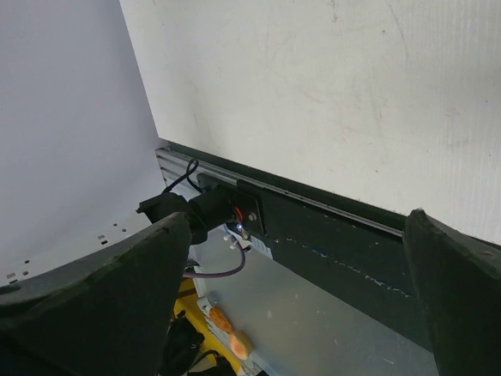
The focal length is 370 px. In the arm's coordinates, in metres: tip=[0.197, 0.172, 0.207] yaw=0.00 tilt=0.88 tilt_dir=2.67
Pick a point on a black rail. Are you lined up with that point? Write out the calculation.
Black rail: at (339, 239)
Going straight down, the gripper lands at: (499, 103)
Offset right in the image: about -0.142 m
Offset up in the image: about -0.212 m
Image right, in the arm's axes = (cos(yaw), sin(yaw)) = (cos(0.00), sin(0.00)) = (1.000, 0.000)
Image up, in the arm's axes = (-sin(yaw), cos(yaw)) = (0.000, 1.000)
Move = offset right * image right + offset up * image up = -0.142 * (1.000, 0.000) + (-0.212) * (0.000, 1.000) = (-0.142, -0.212) m
New position = tip + move = (0.197, 0.172) + (-0.142, -0.212) = (0.055, -0.040) m
Length of the move = sqrt((-0.142)^2 + (-0.212)^2) = 0.255 m
Lined up (within 0.02 m)? 0.255 >= 0.02, so no
